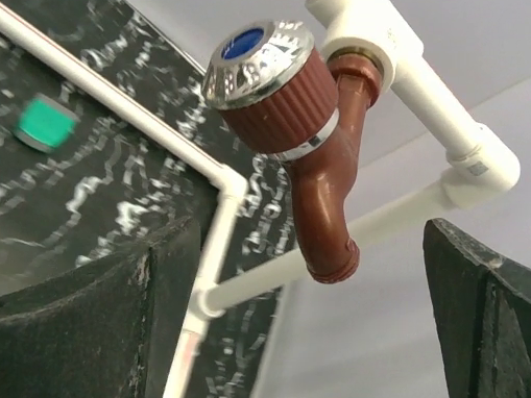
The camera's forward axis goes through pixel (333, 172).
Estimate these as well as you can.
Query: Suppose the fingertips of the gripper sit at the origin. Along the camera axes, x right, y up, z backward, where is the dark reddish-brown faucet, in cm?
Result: (-0.4, 3.9, 1.8)
